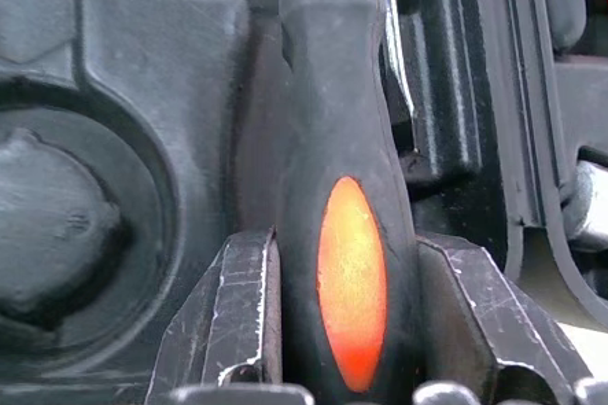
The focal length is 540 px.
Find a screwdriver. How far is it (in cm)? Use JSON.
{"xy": [345, 220], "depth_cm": 8.2}
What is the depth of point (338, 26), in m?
0.09
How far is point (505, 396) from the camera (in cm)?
6.1
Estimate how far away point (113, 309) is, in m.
0.09
